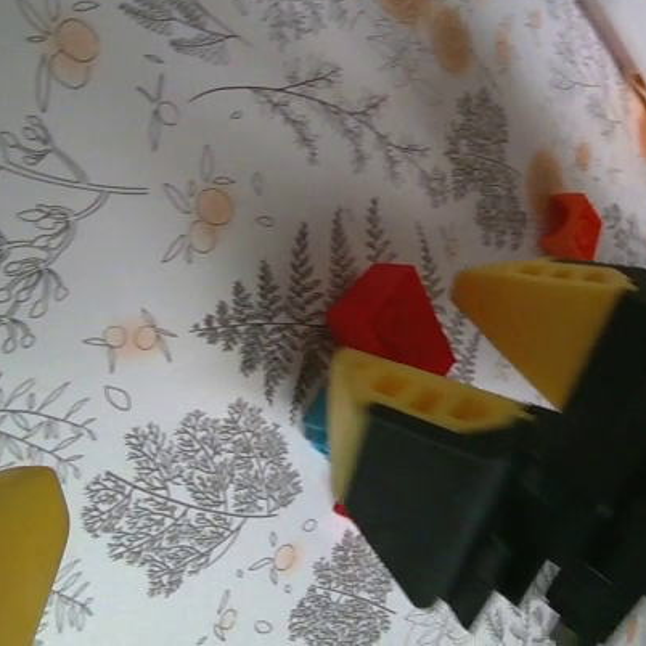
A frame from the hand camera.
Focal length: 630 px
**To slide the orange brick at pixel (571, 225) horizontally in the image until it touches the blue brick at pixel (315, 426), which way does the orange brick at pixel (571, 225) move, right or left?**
left

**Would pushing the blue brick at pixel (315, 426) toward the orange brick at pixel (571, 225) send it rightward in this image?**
yes

